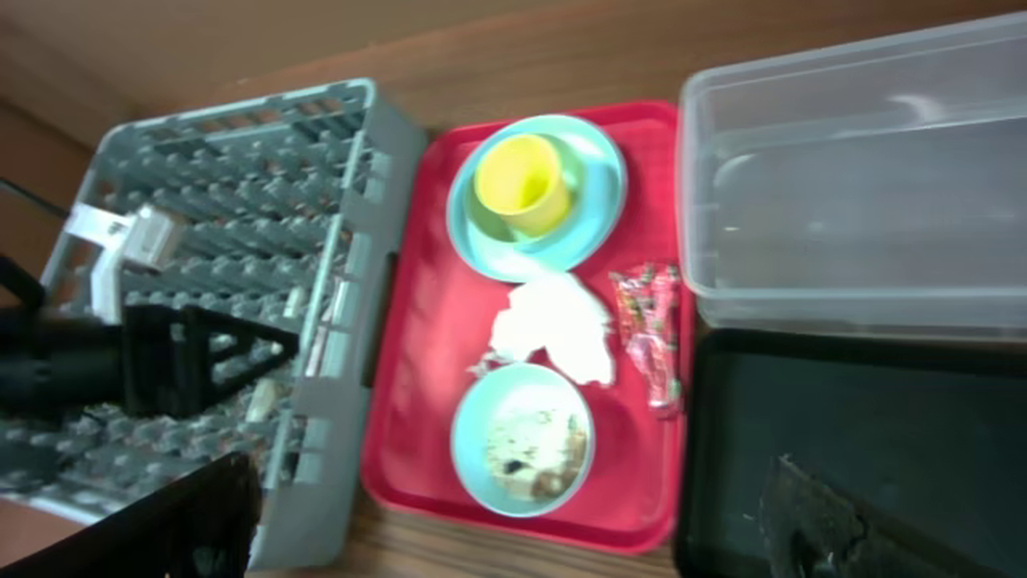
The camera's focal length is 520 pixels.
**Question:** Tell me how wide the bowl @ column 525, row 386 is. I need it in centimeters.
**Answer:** Somewhere near 12.3 cm.

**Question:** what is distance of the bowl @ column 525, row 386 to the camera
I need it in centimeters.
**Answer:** Close to 46.4 cm.

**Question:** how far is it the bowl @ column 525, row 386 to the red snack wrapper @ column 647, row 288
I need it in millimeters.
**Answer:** Approximately 138 mm.

